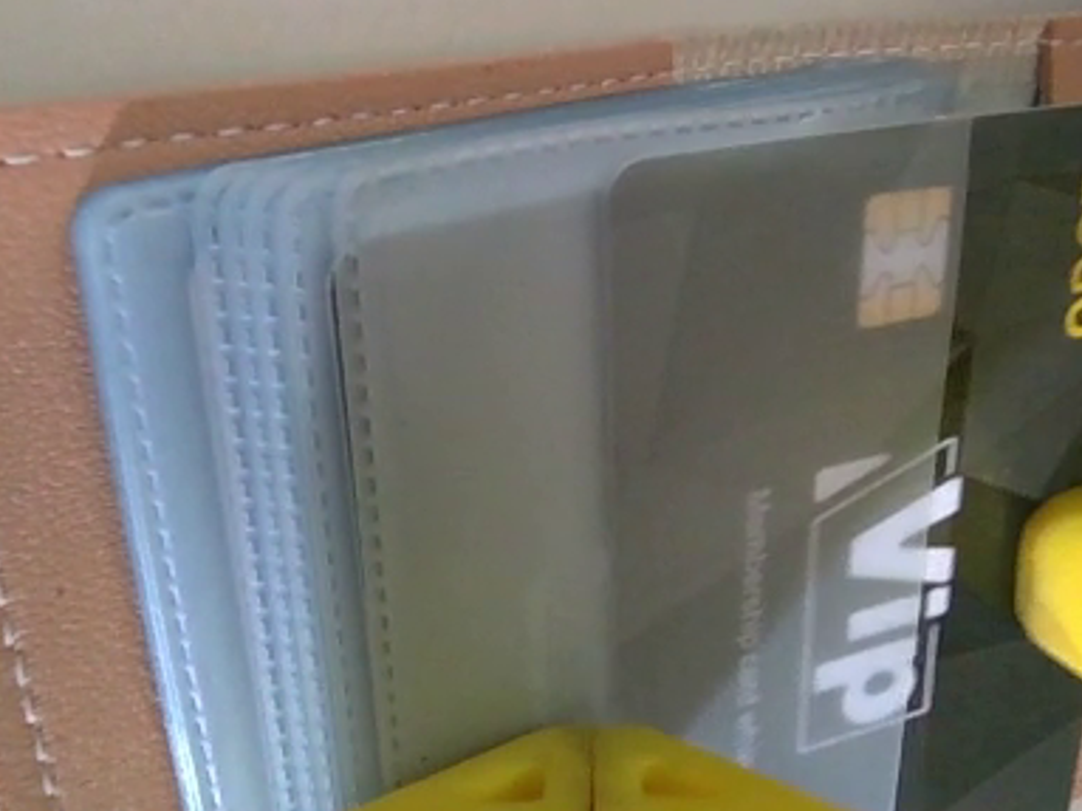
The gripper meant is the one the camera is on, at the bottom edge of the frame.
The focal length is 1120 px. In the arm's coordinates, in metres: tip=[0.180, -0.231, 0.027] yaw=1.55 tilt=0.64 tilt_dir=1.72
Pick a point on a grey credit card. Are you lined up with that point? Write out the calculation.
Grey credit card: pixel (871, 351)
Where the gripper would land if it went straight down: (510, 707)
Error right in the picture ~ 0.026 m
Error up in the picture ~ 0.035 m
Picture right, in the arm's axes = (cos(yaw), sin(yaw)) = (cos(1.55), sin(1.55)) = (0.021, 1.000)
Picture up, in the arm's axes = (-sin(yaw), cos(yaw)) = (-1.000, 0.021)
Move = error right * picture right + error up * picture up = 0.026 * (0.021, 1.000) + 0.035 * (-1.000, 0.021) = (-0.034, 0.027) m
New position = tip + move = (0.180, -0.231) + (-0.034, 0.027) = (0.146, -0.204) m
Distance to move = sqrt((-0.034)**2 + 0.027**2) = 0.043 m
Lined up (within 0.02 m)? 0.043 >= 0.02, so no
